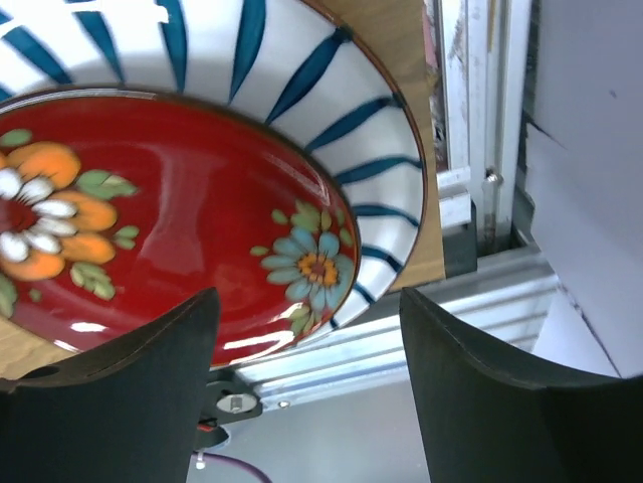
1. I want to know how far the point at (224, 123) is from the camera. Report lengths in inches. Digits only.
4.9
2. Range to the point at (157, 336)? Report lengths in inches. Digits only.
3.8
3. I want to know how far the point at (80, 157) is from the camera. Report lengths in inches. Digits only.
5.1
